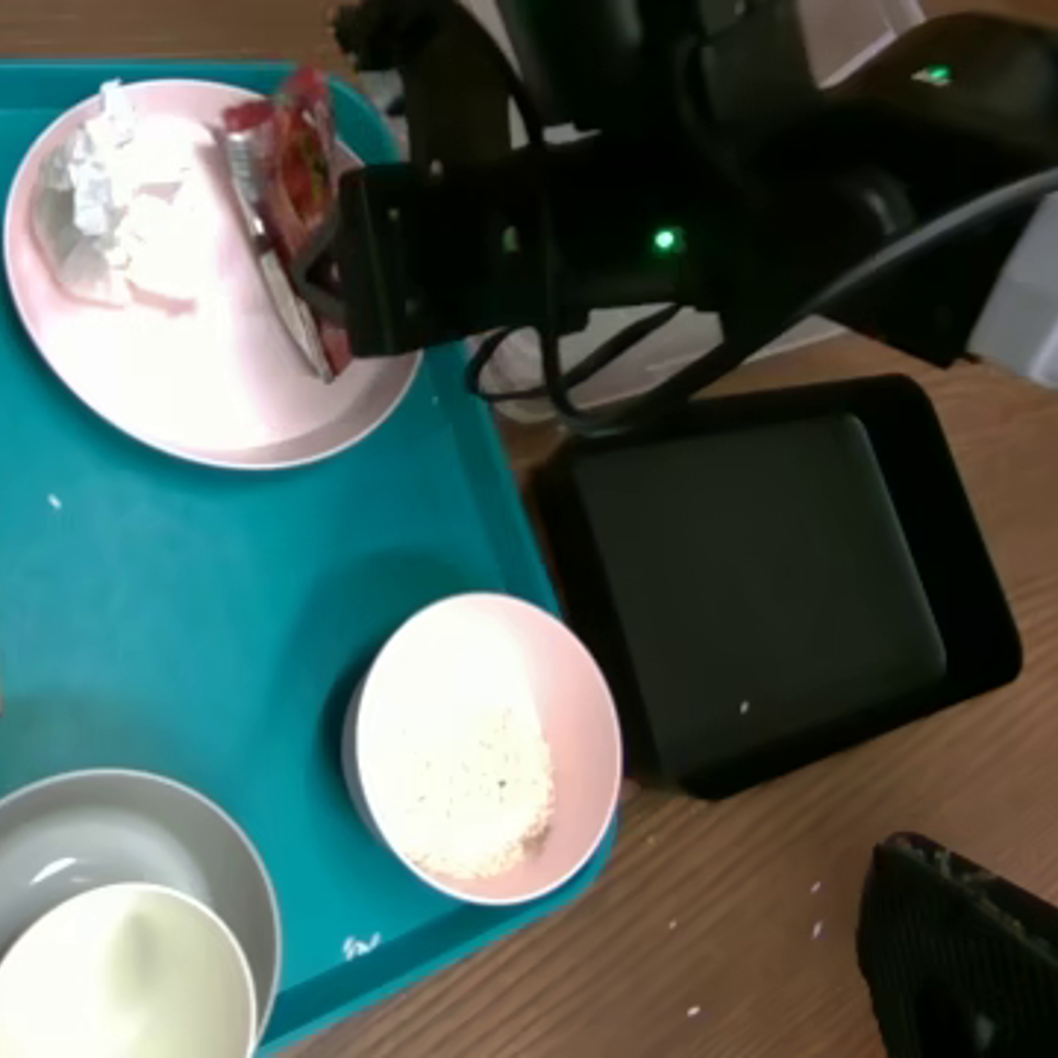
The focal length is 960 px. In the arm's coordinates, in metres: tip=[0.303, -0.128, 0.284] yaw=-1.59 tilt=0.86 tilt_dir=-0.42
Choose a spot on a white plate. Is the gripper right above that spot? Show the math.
White plate: pixel (192, 377)
Where the gripper would land: (75, 846)
Error right in the image ≈ 0.027 m
Error up in the image ≈ 0.192 m
Image right, in the arm's axes = (cos(yaw), sin(yaw)) = (cos(-1.59), sin(-1.59)) = (-0.019, -1.000)
Image up, in the arm's axes = (-sin(yaw), cos(yaw)) = (1.000, -0.019)
Move = error right · image right + error up · image up = 0.027 · (-0.019, -1.000) + 0.192 · (1.000, -0.019) = (0.191, -0.031) m
New position = tip + move = (0.303, -0.128) + (0.191, -0.031) = (0.494, -0.159) m
Distance to move = √(0.191² + (-0.031)²) = 0.193 m
Lined up (within 0.02 m)? 0.193 ≥ 0.02, so no
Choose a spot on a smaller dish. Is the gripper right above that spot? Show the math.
Smaller dish: pixel (480, 650)
Where the gripper would land: (75, 846)
Error right in the image ≈ 0.159 m
Error up in the image ≈ 0.083 m
Image right, in the arm's axes = (cos(yaw), sin(yaw)) = (cos(-1.59), sin(-1.59)) = (-0.019, -1.000)
Image up, in the arm's axes = (-sin(yaw), cos(yaw)) = (1.000, -0.019)
Move = error right · image right + error up · image up = 0.159 · (-0.019, -1.000) + 0.083 · (1.000, -0.019) = (0.080, -0.161) m
New position = tip + move = (0.303, -0.128) + (0.080, -0.161) = (0.383, -0.289) m
Distance to move = √(0.080² + (-0.161)²) = 0.180 m
Lined up (within 0.02 m)? 0.180 ≥ 0.02, so no
